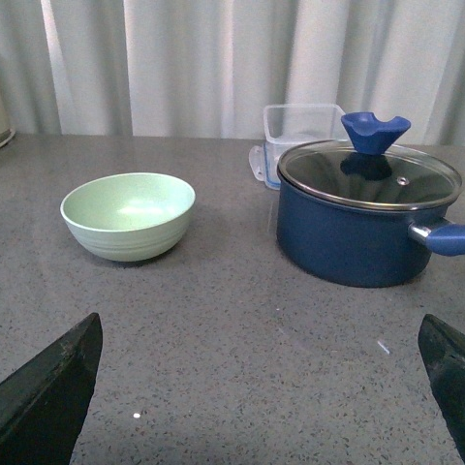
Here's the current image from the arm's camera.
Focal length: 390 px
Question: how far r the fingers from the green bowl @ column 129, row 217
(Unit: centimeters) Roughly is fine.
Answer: 37 cm.

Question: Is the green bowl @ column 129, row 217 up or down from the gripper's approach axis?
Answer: Down.

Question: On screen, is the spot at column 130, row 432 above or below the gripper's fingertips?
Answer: Below.

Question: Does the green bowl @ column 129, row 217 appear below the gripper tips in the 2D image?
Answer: No.

